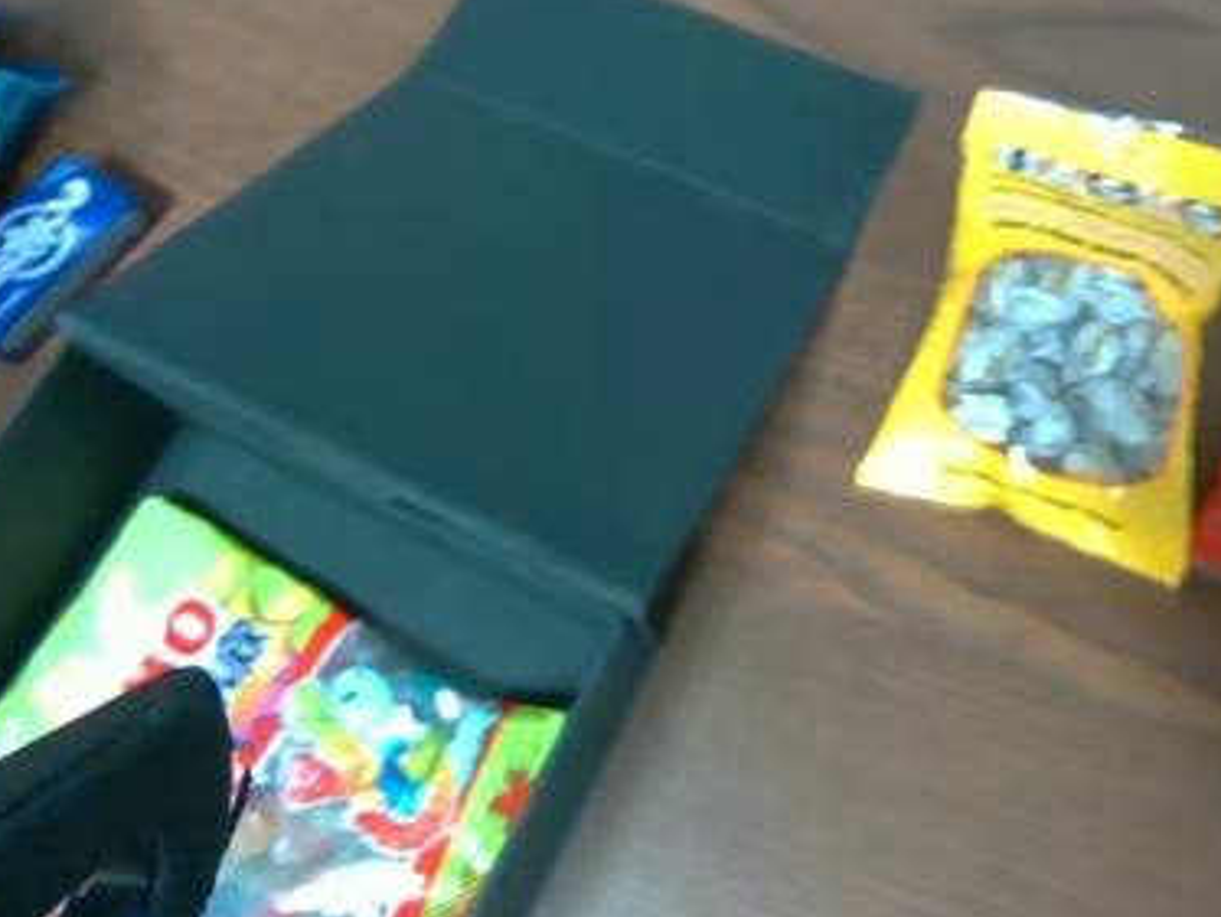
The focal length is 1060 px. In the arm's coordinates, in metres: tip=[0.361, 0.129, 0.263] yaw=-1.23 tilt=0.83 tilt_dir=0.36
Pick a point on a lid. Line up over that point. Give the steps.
Lid: pixel (488, 311)
Where the gripper would land: (748, 791)
Offset right in the picture ≈ -0.087 m
Offset up in the picture ≈ 0.147 m
Picture right, in the arm's axes = (cos(yaw), sin(yaw)) = (cos(-1.23), sin(-1.23)) = (0.334, -0.942)
Picture up, in the arm's axes = (-sin(yaw), cos(yaw)) = (0.942, 0.334)
Move = offset right * picture right + offset up * picture up = -0.087 * (0.334, -0.942) + 0.147 * (0.942, 0.334) = (0.109, 0.131) m
Target = tip + move = (0.361, 0.129) + (0.109, 0.131) = (0.470, 0.260) m
Length of the move = sqrt(0.109^2 + 0.131^2) = 0.170 m
Lined up before moving (within 0.02 m)? 0.170 >= 0.02, so no
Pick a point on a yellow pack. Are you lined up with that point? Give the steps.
Yellow pack: pixel (1039, 425)
Where the gripper would land: (748, 791)
Offset right in the picture ≈ 0.099 m
Offset up in the picture ≈ 0.115 m
Picture right, in the arm's axes = (cos(yaw), sin(yaw)) = (cos(-1.23), sin(-1.23)) = (0.334, -0.942)
Picture up, in the arm's axes = (-sin(yaw), cos(yaw)) = (0.942, 0.334)
Move = offset right * picture right + offset up * picture up = 0.099 * (0.334, -0.942) + 0.115 * (0.942, 0.334) = (0.141, -0.055) m
Target = tip + move = (0.361, 0.129) + (0.141, -0.055) = (0.502, 0.074) m
Length of the move = sqrt(0.141^2 + (-0.055)^2) = 0.151 m
Lined up (within 0.02 m)? 0.151 >= 0.02, so no
